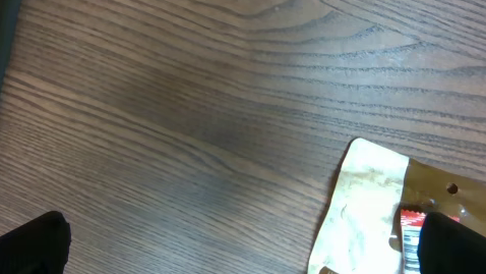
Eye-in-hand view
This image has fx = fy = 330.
**Question:** How far forward until the jaws are level with the packet at x=387, y=183? No need to be exact. Spell it out.
**Answer:** Twelve centimetres.

**Question:** to reach the packet at x=387, y=183 do the jaws go right? Write 1 for yes and 0 for no.
**Answer:** 1

